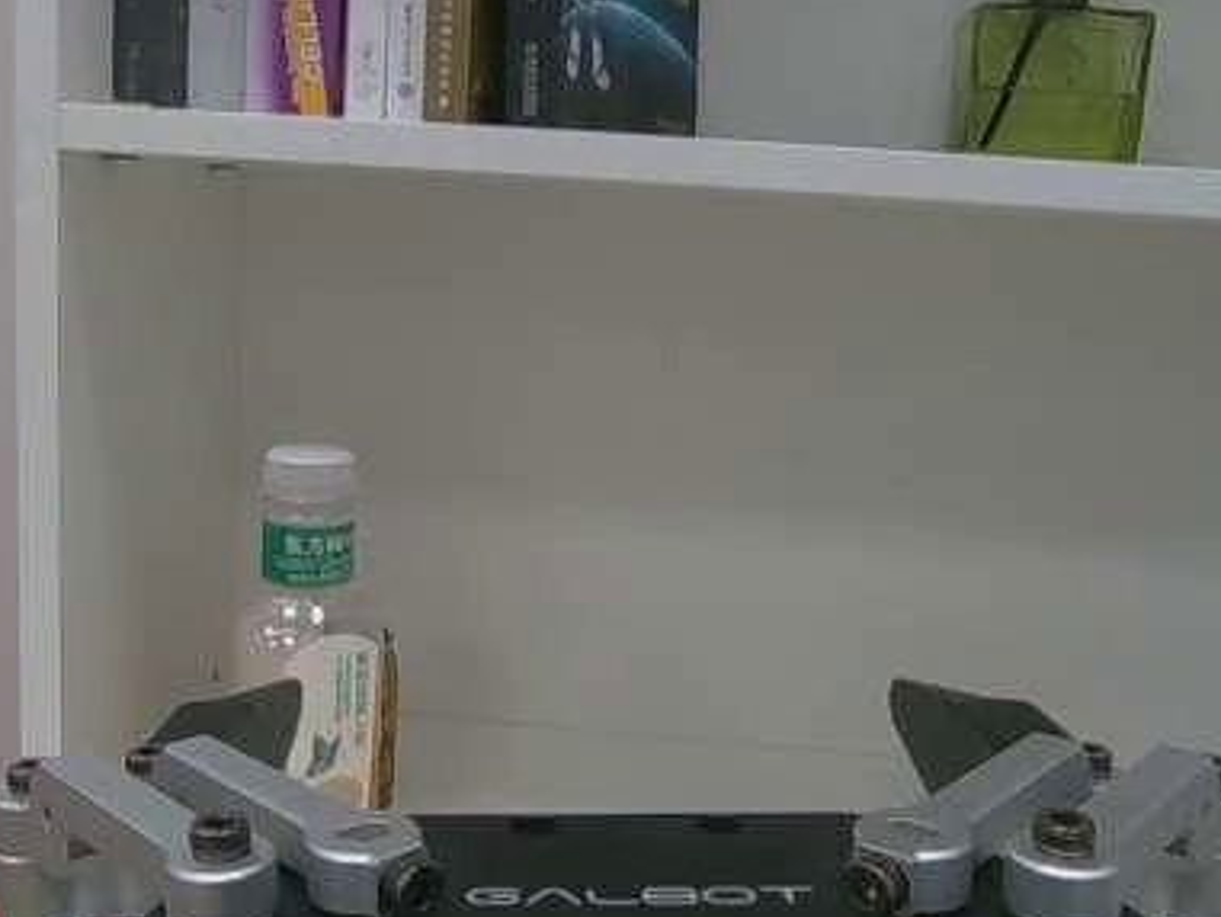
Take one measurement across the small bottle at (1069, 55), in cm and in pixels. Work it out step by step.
Real size ≈ 9.0 cm
Edges: (964, 44), (1149, 64)
Size in pixels = √((1149 - 964)² + (64 - 44)²) = 186 px
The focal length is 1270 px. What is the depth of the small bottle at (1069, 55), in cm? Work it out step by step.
Distance = focal length × real size / size in pixels = 1270 × 9.0 / 186 = 61.5 cm
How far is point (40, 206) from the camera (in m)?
0.485
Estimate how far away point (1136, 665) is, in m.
0.711
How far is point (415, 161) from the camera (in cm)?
47.2
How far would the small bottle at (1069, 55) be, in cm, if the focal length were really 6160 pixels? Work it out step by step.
Distance = focal length × real size / size in pixels = 6160 × 9.0 / 186 = 298.1 cm
